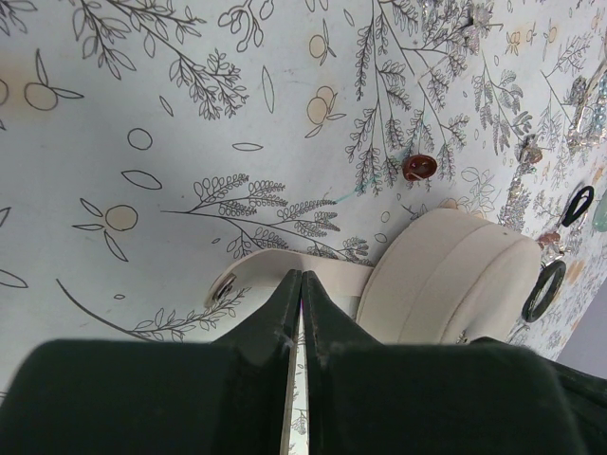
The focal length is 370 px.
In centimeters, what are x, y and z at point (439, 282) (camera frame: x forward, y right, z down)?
(16.2, 5.9, 2.2)

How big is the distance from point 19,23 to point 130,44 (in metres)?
0.021

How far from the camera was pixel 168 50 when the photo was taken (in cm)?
9.4

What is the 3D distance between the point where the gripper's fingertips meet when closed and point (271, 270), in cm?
1.1

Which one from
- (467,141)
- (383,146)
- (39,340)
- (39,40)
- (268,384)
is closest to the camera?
(268,384)

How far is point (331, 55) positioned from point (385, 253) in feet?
0.324

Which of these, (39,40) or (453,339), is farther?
(453,339)

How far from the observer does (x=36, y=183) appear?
0.288 feet

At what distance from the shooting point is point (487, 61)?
180 mm

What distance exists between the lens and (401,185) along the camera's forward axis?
177 millimetres

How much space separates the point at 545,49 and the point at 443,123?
95 millimetres

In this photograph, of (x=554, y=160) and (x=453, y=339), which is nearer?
(x=453, y=339)

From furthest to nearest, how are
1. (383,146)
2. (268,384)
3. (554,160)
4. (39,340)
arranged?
1. (554,160)
2. (383,146)
3. (39,340)
4. (268,384)

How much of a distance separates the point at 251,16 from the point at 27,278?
0.093 metres

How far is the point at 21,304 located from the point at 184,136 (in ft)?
0.203

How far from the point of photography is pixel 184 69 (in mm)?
98

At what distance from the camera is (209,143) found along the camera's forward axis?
110 mm

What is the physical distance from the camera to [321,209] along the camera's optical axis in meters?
0.150

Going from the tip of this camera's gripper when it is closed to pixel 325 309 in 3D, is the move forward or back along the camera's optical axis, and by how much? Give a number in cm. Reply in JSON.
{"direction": "back", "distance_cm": 4.8}

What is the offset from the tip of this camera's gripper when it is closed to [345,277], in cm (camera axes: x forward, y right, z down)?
(2.7, 2.3, 0.3)

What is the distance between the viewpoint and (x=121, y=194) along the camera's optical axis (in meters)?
0.101

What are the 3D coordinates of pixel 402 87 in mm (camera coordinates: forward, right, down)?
(151, 40, -60)

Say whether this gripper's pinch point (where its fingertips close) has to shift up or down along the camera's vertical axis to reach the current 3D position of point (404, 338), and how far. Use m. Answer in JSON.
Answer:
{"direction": "down", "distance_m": 0.030}

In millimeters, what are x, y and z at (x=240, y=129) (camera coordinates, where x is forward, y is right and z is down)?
(115, -20, -32)

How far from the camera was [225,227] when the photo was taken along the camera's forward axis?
0.125 meters

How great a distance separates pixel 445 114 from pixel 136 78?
0.457 feet

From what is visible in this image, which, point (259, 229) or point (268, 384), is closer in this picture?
point (268, 384)
